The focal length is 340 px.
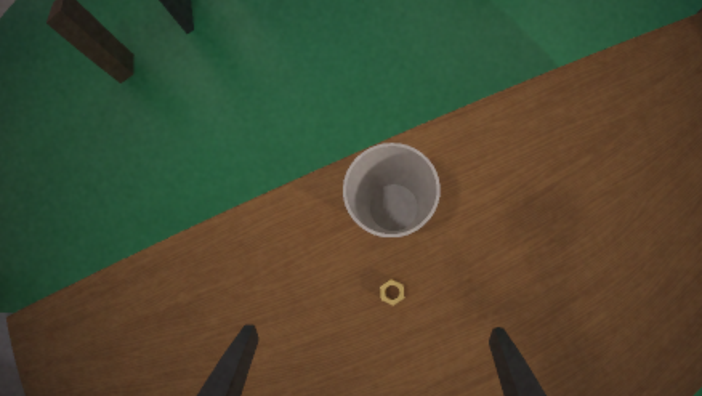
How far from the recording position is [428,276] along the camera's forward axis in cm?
37.1

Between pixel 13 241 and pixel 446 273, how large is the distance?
2378 mm

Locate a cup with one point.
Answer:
(391, 189)

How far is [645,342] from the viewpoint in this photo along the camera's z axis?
0.986 ft

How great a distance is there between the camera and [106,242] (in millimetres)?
1179

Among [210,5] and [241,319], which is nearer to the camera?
[241,319]

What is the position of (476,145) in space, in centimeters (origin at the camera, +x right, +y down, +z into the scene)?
(15.7, -6.5, 39.4)

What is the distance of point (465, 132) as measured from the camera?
400mm

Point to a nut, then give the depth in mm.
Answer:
(391, 300), 359 mm

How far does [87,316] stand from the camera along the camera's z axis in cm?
42.7

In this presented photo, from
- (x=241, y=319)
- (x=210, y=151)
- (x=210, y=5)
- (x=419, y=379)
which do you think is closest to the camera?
(x=419, y=379)

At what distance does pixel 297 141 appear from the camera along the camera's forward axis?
1.134 metres

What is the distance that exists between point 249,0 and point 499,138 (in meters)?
1.433

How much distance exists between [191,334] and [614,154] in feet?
2.060

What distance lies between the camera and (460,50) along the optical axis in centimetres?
112.1

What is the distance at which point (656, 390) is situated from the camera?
0.913 feet

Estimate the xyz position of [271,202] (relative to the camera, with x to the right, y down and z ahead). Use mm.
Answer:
(-100, 7, 418)

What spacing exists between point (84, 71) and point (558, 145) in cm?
226.4

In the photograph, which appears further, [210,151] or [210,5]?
[210,5]
